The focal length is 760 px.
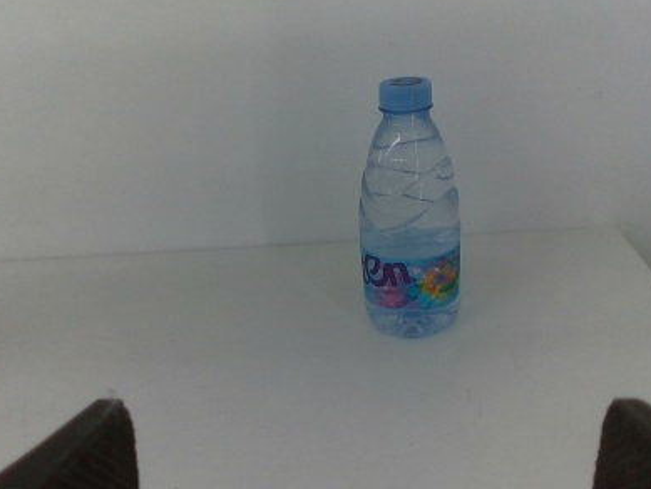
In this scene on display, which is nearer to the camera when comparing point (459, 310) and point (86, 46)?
point (459, 310)

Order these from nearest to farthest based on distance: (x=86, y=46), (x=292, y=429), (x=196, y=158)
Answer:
(x=292, y=429) < (x=86, y=46) < (x=196, y=158)

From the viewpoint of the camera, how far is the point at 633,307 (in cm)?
53.3

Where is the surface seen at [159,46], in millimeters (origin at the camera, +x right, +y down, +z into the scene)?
(-128, -153, 590)

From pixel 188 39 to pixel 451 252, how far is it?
10.55 inches

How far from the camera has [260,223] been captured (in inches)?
25.81

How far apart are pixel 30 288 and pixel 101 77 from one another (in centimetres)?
17.9

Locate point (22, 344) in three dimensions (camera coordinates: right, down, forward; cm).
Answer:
(-21.6, 7.1, 54.1)

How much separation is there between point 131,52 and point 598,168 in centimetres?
38.7

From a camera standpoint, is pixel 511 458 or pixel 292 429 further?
pixel 292 429

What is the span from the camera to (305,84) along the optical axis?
1.973 feet

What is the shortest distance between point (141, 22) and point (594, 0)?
0.342 metres

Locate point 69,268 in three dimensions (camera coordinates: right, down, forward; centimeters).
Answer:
(-21.9, 2.1, 65.0)

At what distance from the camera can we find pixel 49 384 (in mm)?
491

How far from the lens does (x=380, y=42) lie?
1.924 ft

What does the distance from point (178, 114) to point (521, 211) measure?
0.297m

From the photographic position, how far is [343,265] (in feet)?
2.049

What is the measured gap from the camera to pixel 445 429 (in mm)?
425

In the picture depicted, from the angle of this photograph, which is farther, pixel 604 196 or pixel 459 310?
pixel 604 196

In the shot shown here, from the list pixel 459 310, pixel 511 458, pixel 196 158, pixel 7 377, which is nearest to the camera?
pixel 511 458

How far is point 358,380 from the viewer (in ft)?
1.550

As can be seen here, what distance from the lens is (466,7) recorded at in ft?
1.887

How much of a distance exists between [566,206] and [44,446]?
0.597 meters
